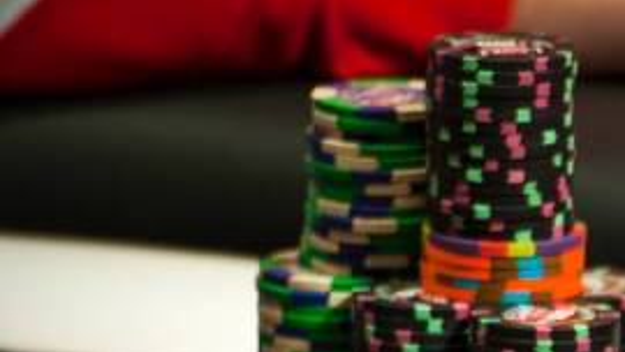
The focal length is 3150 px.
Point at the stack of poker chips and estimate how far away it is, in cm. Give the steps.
Pixel: (501, 172)
Opposite edges: (498, 35), (505, 304)
Size in pixels = √((505 − 498)² + (304 − 35)²) = 269 px
True size ≈ 7.3 cm
Depth = focal length × true size ÷ size in pixels = 3150 × 7.3 ÷ 269 = 85.5 cm
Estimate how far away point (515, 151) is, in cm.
85.3
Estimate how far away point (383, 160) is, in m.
0.885
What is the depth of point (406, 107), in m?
0.886
